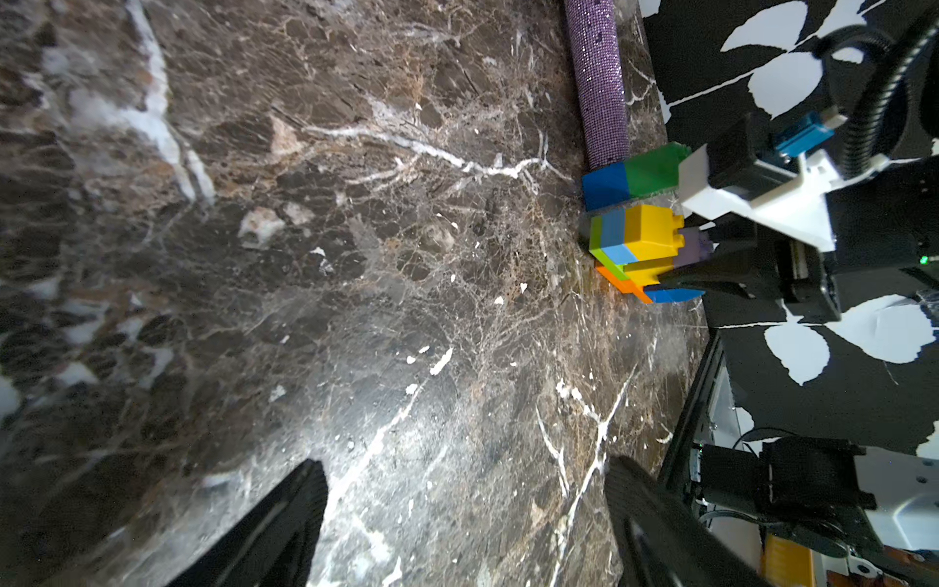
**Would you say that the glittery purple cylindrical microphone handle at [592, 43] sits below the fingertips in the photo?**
no

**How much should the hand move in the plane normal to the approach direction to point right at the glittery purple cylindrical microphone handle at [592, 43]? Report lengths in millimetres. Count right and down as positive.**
(+118, -135)

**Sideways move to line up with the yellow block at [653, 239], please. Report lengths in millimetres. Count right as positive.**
+148

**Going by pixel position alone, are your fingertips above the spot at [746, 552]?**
yes

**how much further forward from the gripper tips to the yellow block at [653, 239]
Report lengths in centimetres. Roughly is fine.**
18

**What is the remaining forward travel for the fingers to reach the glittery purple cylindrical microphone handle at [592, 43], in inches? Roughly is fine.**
11

